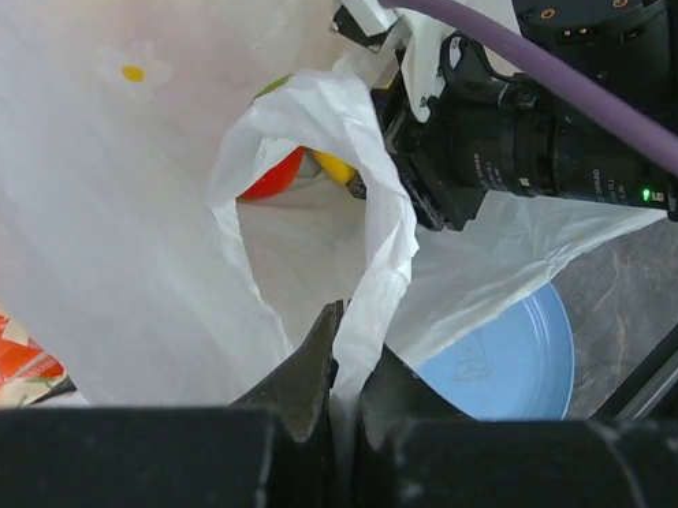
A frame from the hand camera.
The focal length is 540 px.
Operator: Not the pixel distance, the real one: how far is pixel (x=342, y=469) from pixel (x=541, y=350)? A rough figure will do.
Robot: 46 centimeters
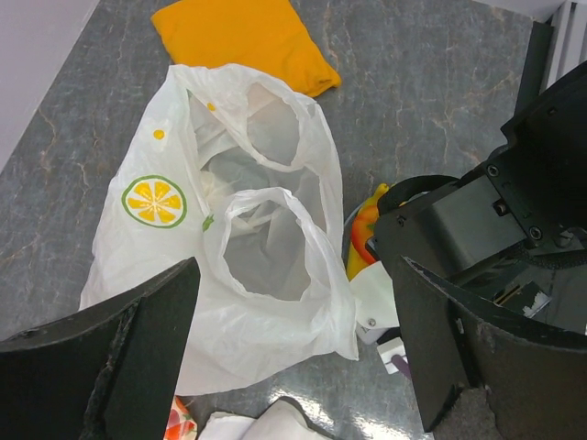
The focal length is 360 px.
Operator: Not the pixel distance, the real one: how far is pixel (x=548, y=80) from pixel (x=188, y=22)? A rough figure will do.
Robot: 58 centimeters
